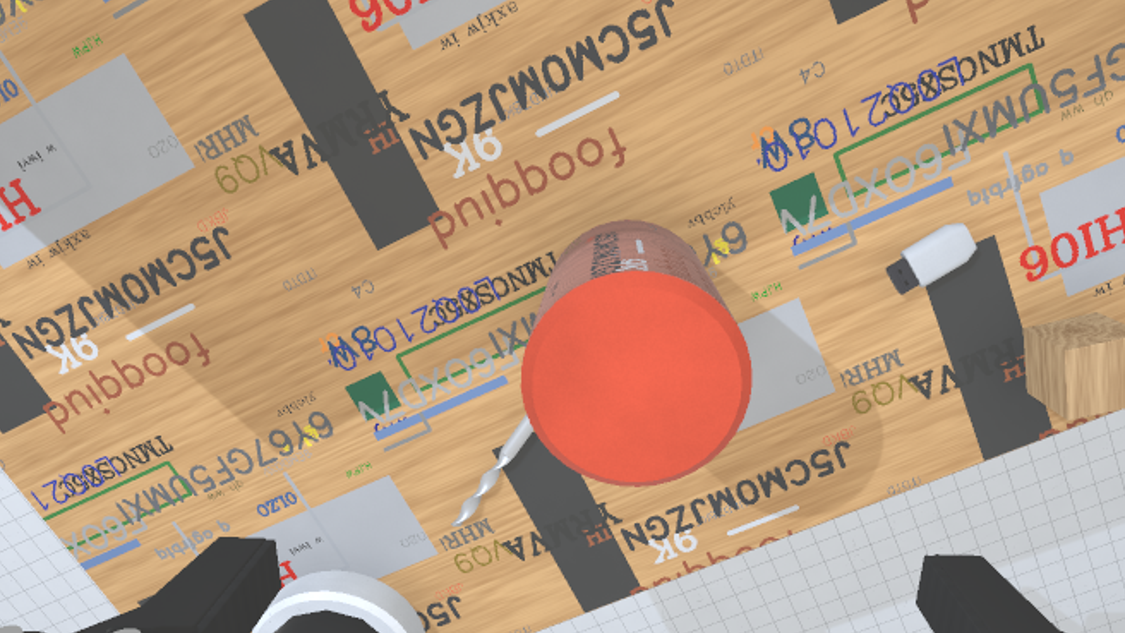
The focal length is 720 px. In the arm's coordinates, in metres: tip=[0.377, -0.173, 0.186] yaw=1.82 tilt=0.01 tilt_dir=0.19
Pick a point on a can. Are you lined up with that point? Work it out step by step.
Can: pixel (633, 359)
Going straight down, the gripper lands at: (602, 350)
Offset right in the image ≈ 0.010 m
Offset up in the image ≈ -0.002 m
Image right, in the arm's axes = (cos(yaw), sin(yaw)) = (cos(1.82), sin(1.82)) = (-0.247, 0.969)
Image up, in the arm's axes = (-sin(yaw), cos(yaw)) = (-0.969, -0.247)
Move = offset right × image right + offset up × image up = 0.010 × (-0.247, 0.969) + (-0.002) × (-0.969, -0.247) = (-0.001, 0.010) m
Goal = tip + move = (0.377, -0.173) + (-0.001, 0.010) = (0.376, -0.163) m
Distance to move = √((-0.001)² + 0.010²) = 0.010 m
Lined up (within 0.02 m)? 0.010 < 0.02, so yes
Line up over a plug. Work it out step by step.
Plug: pixel (932, 258)
Going straight down, the gripper lands at: (602, 350)
Offset right in the image ≈ 0.143 m
Offset up in the image ≈ 0.011 m
Image right, in the arm's axes = (cos(yaw), sin(yaw)) = (cos(1.82), sin(1.82)) = (-0.247, 0.969)
Image up, in the arm's axes = (-sin(yaw), cos(yaw)) = (-0.969, -0.247)
Move = offset right × image right + offset up × image up = 0.143 × (-0.247, 0.969) + 0.011 × (-0.969, -0.247) = (-0.046, 0.136) m
Goal = tip + move = (0.377, -0.173) + (-0.046, 0.136) = (0.331, -0.037) m
Distance to move = √((-0.046)² + 0.136²) = 0.144 m
Lined up to begin with (within 0.02 m)? 0.144 ≥ 0.02, so no
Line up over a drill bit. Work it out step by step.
Drill bit: pixel (494, 472)
Going straight down, the gripper lands at: (602, 350)
Offset right in the image ≈ -0.051 m
Offset up in the image ≈ -0.100 m
Image right, in the arm's axes = (cos(yaw), sin(yaw)) = (cos(1.82), sin(1.82)) = (-0.247, 0.969)
Image up, in the arm's axes = (-sin(yaw), cos(yaw)) = (-0.969, -0.247)
Move = offset right × image right + offset up × image up = -0.051 × (-0.247, 0.969) + (-0.100) × (-0.969, -0.247) = (0.109, -0.025) m
Goal = tip + move = (0.377, -0.173) + (0.109, -0.025) = (0.486, -0.198) m
Distance to move = √(0.109² + (-0.025)²) = 0.112 m
Lined up to begin with (within 0.02 m)? 0.112 ≥ 0.02, so no
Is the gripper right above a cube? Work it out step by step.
Cube: pixel (1086, 366)
Going straight down, the gripper lands at: (602, 350)
Offset right in the image ≈ 0.204 m
Offset up in the image ≈ -0.029 m
Image right, in the arm's axes = (cos(yaw), sin(yaw)) = (cos(1.82), sin(1.82)) = (-0.247, 0.969)
Image up, in the arm's axes = (-sin(yaw), cos(yaw)) = (-0.969, -0.247)
Move = offset right × image right + offset up × image up = 0.204 × (-0.247, 0.969) + (-0.029) × (-0.969, -0.247) = (-0.022, 0.205) m
Goal = tip + move = (0.377, -0.173) + (-0.022, 0.205) = (0.355, 0.032) m
Distance to move = √((-0.022)² + 0.205²) = 0.206 m
Lined up (within 0.02 m)? 0.206 ≥ 0.02, so no
